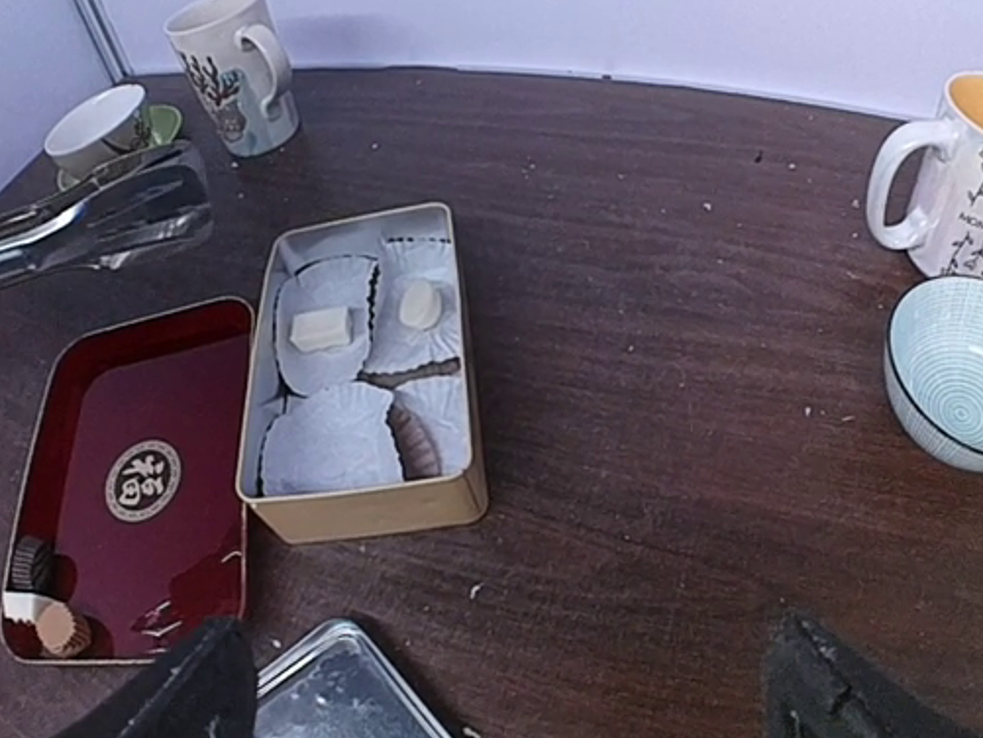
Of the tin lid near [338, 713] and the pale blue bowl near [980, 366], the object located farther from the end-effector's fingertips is the pale blue bowl.
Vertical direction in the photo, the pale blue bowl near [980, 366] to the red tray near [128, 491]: down.
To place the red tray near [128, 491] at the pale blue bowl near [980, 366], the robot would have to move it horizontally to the right in the image.
